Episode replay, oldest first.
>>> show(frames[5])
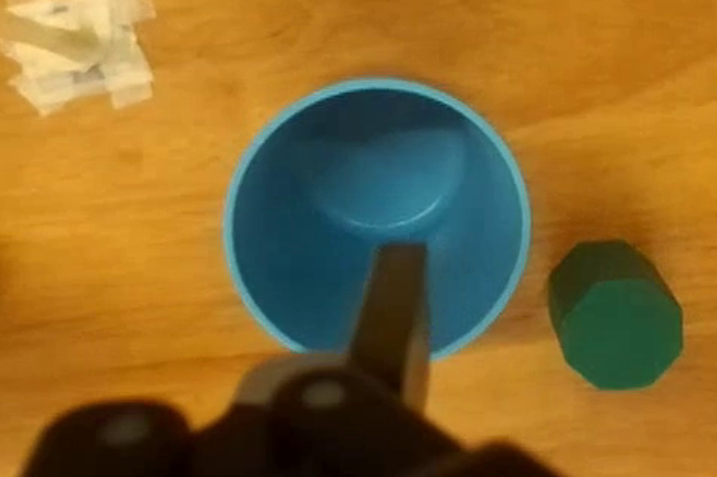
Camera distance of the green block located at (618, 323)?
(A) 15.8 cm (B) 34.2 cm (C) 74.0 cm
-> B
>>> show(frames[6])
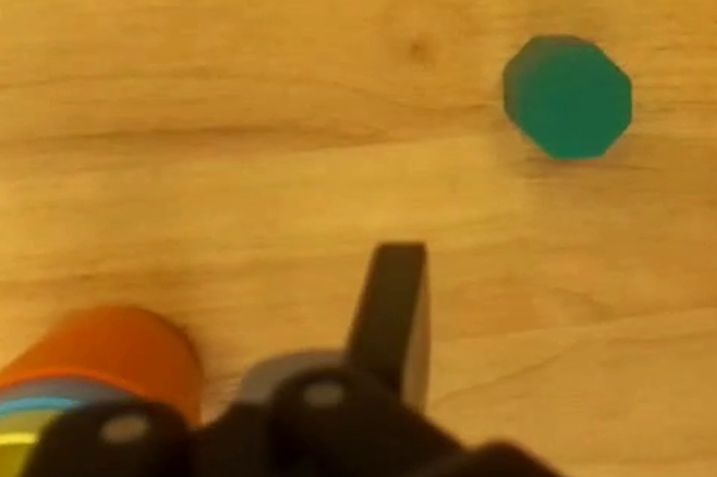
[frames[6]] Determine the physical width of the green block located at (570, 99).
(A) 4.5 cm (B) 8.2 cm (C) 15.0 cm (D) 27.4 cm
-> A
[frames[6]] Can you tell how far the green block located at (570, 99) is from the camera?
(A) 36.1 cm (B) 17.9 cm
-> A
